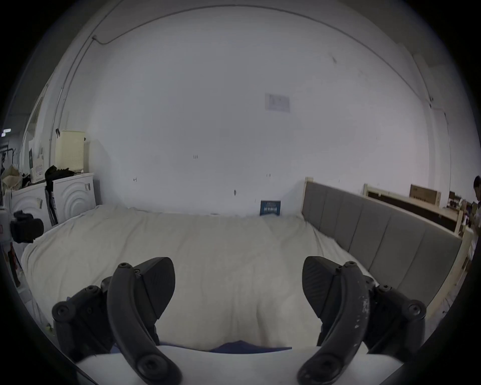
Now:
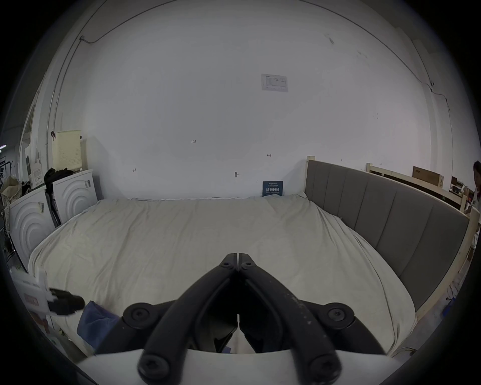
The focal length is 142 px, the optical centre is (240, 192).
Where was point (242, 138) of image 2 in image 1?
[243, 157]
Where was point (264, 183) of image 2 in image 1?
[262, 202]
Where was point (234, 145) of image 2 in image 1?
[234, 163]
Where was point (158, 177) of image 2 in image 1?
[158, 189]
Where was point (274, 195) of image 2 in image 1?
[271, 215]
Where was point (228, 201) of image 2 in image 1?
[225, 219]
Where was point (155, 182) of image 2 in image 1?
[154, 193]
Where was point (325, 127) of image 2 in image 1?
[324, 149]
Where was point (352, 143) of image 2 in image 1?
[351, 164]
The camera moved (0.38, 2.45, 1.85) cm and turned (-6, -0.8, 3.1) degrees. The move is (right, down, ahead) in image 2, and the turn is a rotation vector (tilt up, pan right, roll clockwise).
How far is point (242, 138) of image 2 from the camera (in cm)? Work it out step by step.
In image 1: (243, 157)
Lens distortion: small
Corrected for the turn = (243, 157) rotated by (6, 0.8, -3.1) degrees = (243, 141)
Shift in y = 141 − 138 = 3 px, too small to triangulate
Depth ≈ 106.4 cm
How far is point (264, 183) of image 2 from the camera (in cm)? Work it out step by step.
In image 1: (262, 202)
Lens distortion: small
Corrected for the turn = (262, 202) rotated by (6, 0.8, -3.1) degrees = (264, 186)
Shift in y = 186 − 183 = 3 px, too small to triangulate
Depth ≈ 117.1 cm
